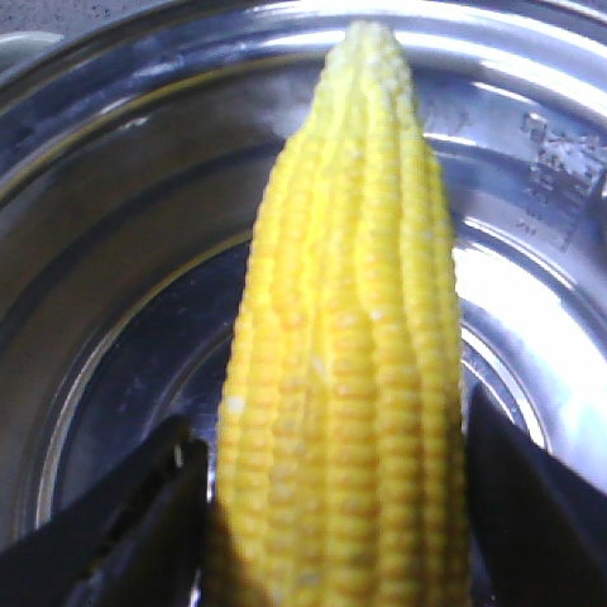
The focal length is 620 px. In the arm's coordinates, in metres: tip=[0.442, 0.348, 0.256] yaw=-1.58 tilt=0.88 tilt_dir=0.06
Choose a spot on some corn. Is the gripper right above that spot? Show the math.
Corn: pixel (340, 502)
Spot straight below the gripper: (337, 459)
Gap right in the picture: about 0.003 m
Gap up in the picture: about -0.013 m
Picture right, in the arm's axes = (cos(yaw), sin(yaw)) = (cos(-1.58), sin(-1.58)) = (-0.009, -1.000)
Picture up, in the arm's axes = (-sin(yaw), cos(yaw)) = (1.000, -0.009)
Move = gap right * picture right + gap up * picture up = 0.003 * (-0.009, -1.000) + (-0.013) * (1.000, -0.009) = (-0.013, -0.003) m
Goal = tip + move = (0.442, 0.348) + (-0.013, -0.003) = (0.429, 0.345) m
Length of the move = sqrt((-0.013)^2 + (-0.003)^2) = 0.013 m
Lined up (within 0.02 m)? 0.013 < 0.02, so yes
